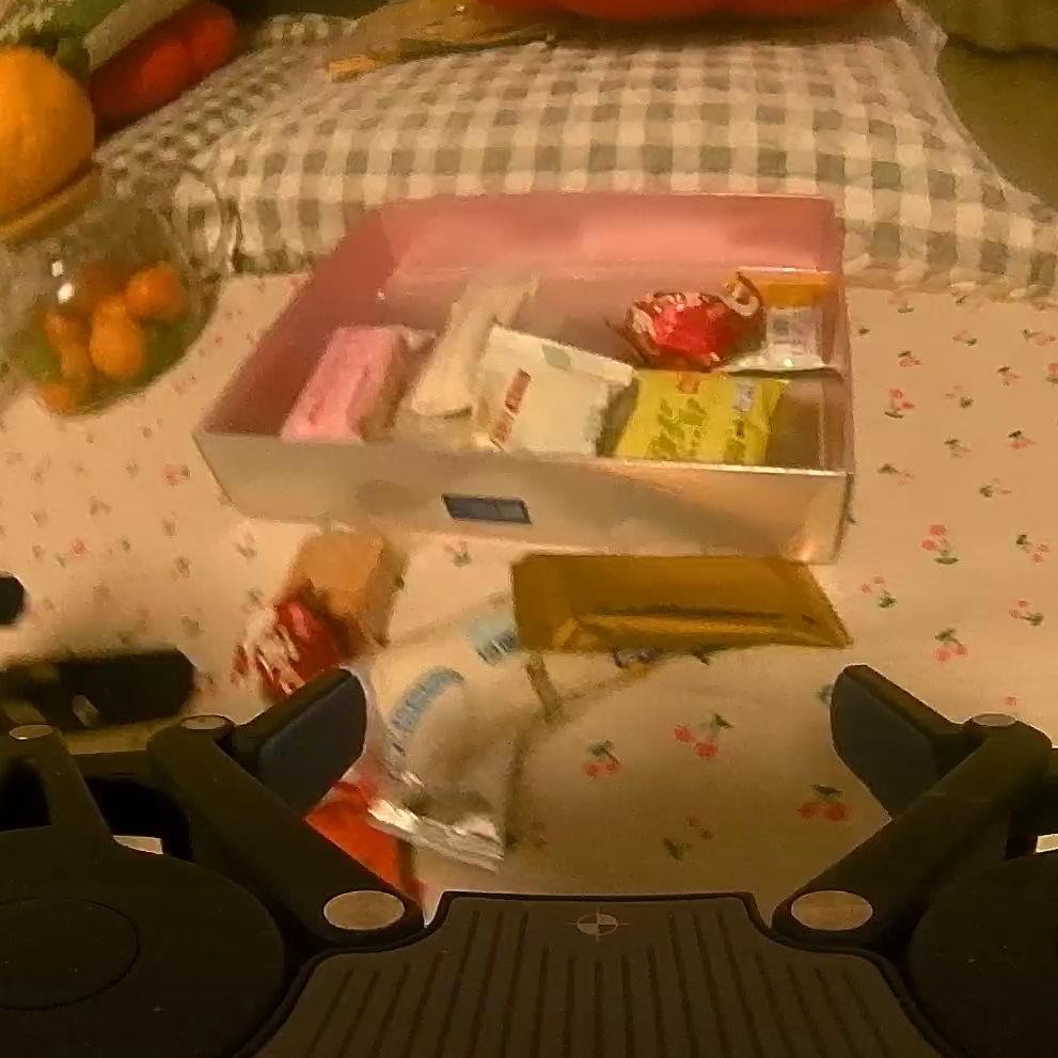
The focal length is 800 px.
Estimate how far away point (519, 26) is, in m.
0.536
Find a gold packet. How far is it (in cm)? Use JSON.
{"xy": [571, 599], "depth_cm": 23.8}
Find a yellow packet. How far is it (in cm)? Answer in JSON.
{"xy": [690, 416], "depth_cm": 29.8}
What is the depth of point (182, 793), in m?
0.071
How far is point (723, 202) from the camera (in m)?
0.388
